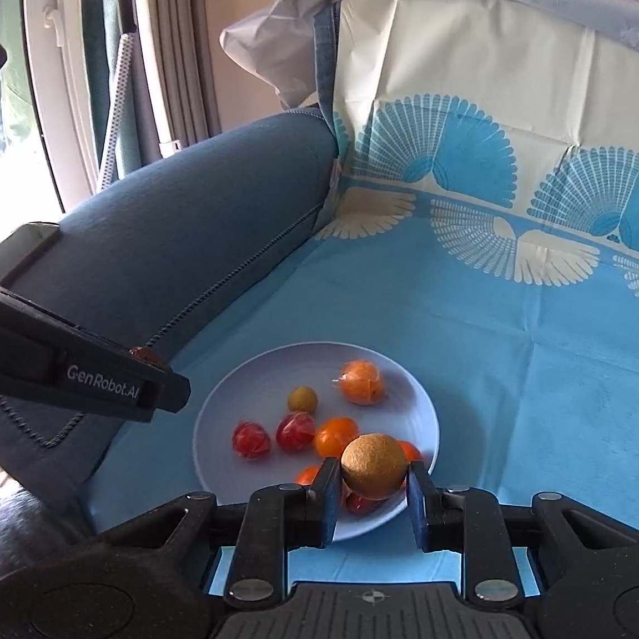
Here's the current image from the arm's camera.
- the round tan fruit at pixel (373, 464) aperture needed (cm): 2.1
